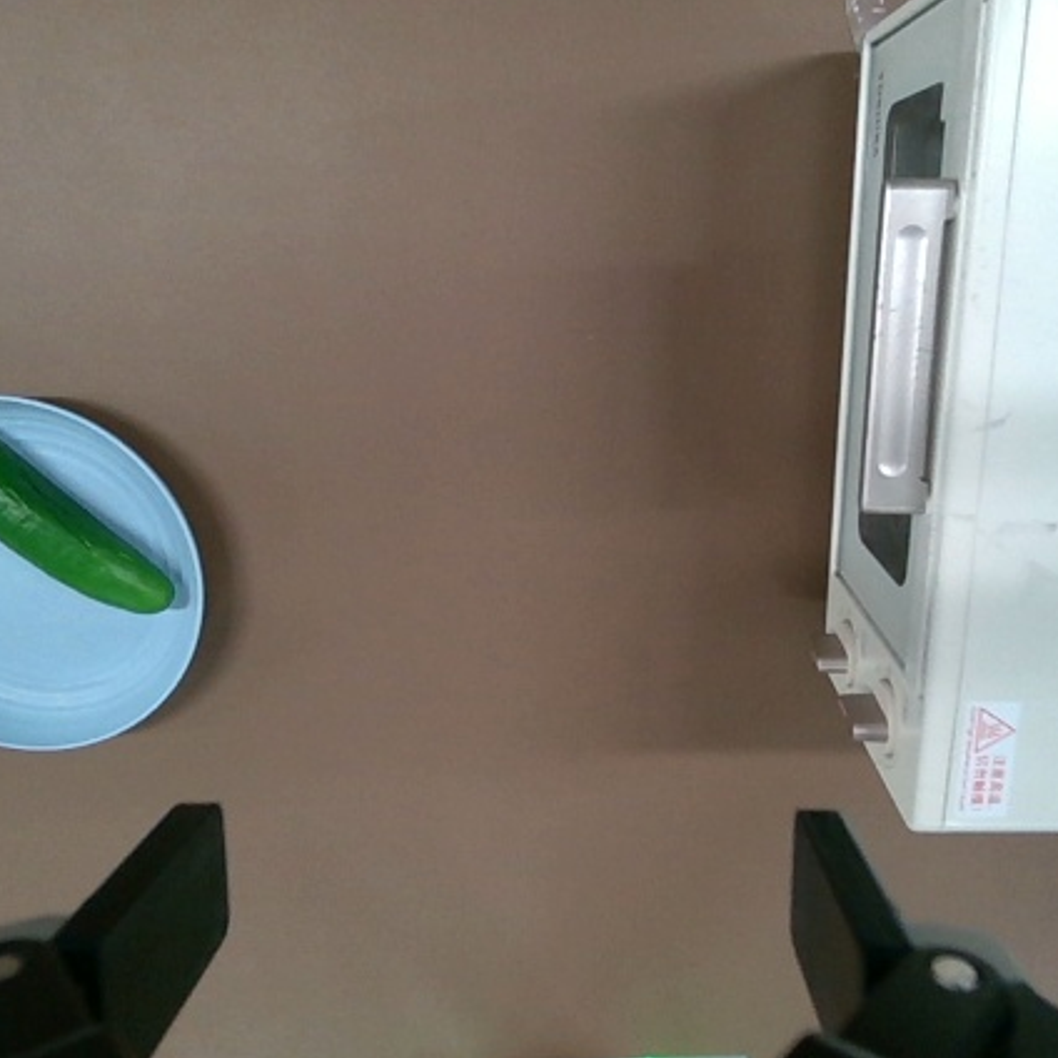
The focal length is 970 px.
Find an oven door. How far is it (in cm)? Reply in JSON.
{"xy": [904, 345], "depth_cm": 38.1}
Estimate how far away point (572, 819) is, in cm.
64.5
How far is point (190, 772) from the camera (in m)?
0.631
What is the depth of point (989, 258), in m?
0.355
